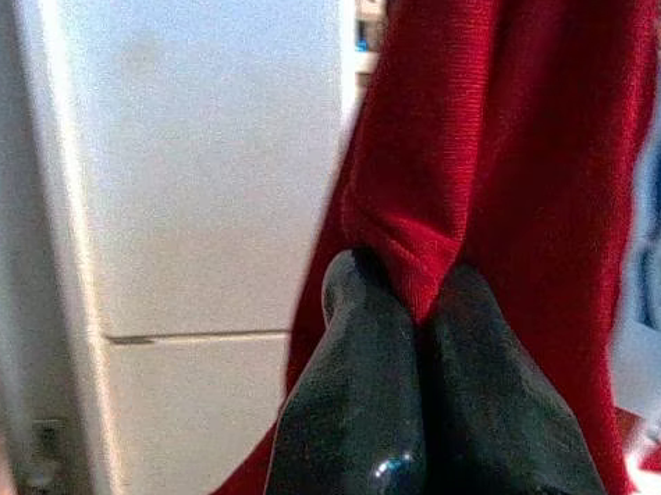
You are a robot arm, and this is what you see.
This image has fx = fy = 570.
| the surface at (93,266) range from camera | 29 centimeters |
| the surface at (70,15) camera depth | 26 centimeters |
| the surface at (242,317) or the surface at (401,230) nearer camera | the surface at (401,230) |
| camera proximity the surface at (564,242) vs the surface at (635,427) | the surface at (564,242) |
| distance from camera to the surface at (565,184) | 9 centimeters |
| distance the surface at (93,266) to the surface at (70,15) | 12 centimeters |
